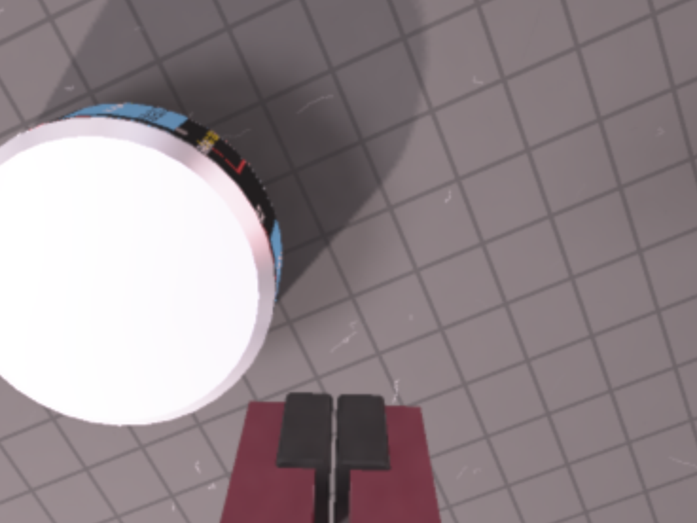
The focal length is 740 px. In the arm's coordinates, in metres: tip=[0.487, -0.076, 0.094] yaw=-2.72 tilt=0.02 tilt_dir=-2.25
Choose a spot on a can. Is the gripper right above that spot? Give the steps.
Can: pixel (116, 264)
Going straight down, the gripper lands at: (333, 272)
Error right in the picture ≈ -0.055 m
Error up in the picture ≈ 0.014 m
Picture right, in the arm's axes = (cos(yaw), sin(yaw)) = (cos(-2.72), sin(-2.72)) = (-0.912, -0.409)
Picture up, in the arm's axes = (-sin(yaw), cos(yaw)) = (0.409, -0.912)
Move = error right × picture right + error up × picture up = -0.055 × (-0.912, -0.409) + 0.014 × (0.409, -0.912) = (0.056, 0.010) m
New position = tip + move = (0.487, -0.076) + (0.056, 0.010) = (0.543, -0.066) m
Length of the move = √(0.056² + 0.010²) = 0.057 m
Lined up (within 0.02 m)? 0.057 ≥ 0.02, so no
